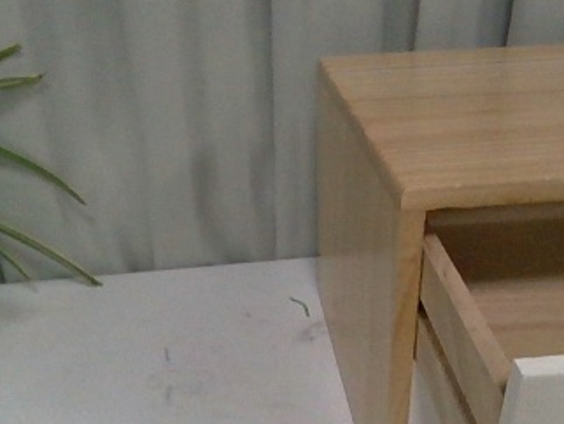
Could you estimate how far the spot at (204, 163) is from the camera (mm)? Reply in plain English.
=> Approximately 598 millimeters.
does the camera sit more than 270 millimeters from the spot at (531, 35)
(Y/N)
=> Y
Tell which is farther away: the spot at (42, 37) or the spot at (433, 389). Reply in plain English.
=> I think the spot at (42, 37).
